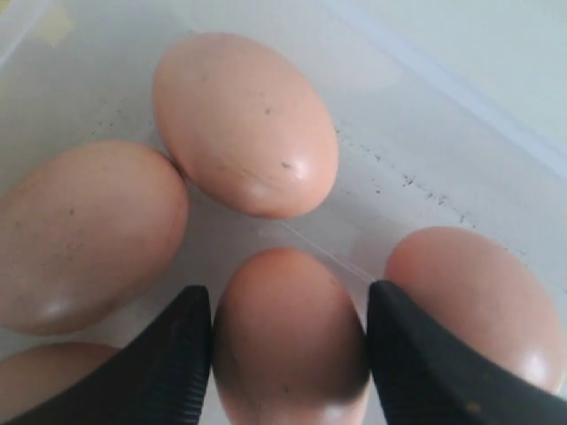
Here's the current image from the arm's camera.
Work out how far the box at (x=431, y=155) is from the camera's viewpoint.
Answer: 6.3 in
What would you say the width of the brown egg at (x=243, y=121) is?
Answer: 2.2 in
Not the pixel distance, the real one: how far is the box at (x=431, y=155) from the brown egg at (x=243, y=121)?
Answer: 3.4 in
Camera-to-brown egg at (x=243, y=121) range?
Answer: 4.0 in
